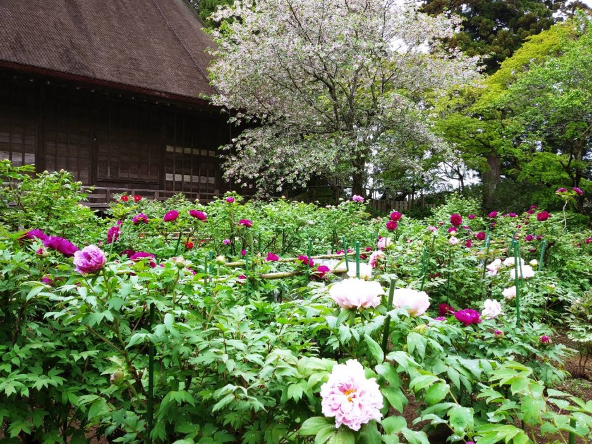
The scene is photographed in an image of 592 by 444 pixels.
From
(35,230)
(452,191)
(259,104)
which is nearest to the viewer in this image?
(35,230)

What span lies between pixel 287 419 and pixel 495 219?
5981 millimetres

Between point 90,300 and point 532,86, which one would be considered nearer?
point 90,300

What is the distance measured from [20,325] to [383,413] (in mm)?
1496

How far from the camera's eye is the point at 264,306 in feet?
6.24

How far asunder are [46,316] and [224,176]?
32.0 ft

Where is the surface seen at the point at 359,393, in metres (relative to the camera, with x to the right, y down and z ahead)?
(0.15, 0.41, 0.98)

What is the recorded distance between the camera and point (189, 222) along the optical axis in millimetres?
3560

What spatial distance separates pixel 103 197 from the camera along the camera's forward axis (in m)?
8.93

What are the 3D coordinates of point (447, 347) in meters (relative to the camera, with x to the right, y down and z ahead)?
(0.78, 0.65, 2.12)

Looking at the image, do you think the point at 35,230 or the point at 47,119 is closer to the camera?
the point at 35,230

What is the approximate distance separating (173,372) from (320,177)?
11.8 metres

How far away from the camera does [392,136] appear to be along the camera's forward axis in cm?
1091

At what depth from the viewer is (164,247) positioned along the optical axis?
3084mm

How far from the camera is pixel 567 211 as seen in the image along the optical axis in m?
9.32

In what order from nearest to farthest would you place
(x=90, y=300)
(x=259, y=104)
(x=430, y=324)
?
1. (x=90, y=300)
2. (x=430, y=324)
3. (x=259, y=104)

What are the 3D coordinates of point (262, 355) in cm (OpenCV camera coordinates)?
(-12, 47, 144)

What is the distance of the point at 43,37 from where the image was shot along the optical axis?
9.17 m

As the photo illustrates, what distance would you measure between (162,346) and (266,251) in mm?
2460

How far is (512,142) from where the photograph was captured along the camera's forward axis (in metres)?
12.6

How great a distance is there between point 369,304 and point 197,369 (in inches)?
27.6

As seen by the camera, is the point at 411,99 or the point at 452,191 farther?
the point at 452,191

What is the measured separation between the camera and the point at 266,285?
2.55 meters
